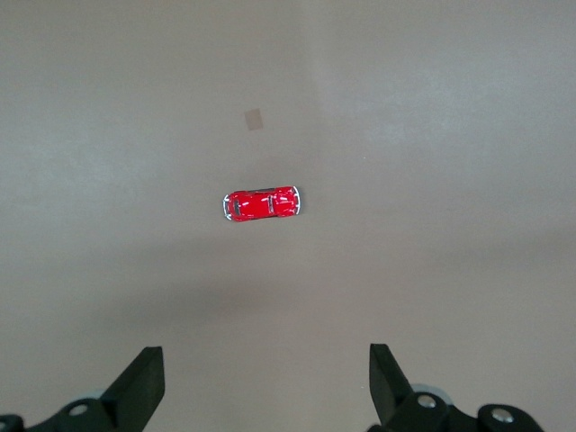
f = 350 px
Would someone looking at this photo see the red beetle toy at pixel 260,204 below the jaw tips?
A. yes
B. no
B.
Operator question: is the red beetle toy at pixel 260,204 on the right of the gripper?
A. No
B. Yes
A.
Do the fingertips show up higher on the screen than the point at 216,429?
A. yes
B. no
A.
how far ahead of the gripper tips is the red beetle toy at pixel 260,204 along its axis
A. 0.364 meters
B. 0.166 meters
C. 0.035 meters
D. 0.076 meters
A.
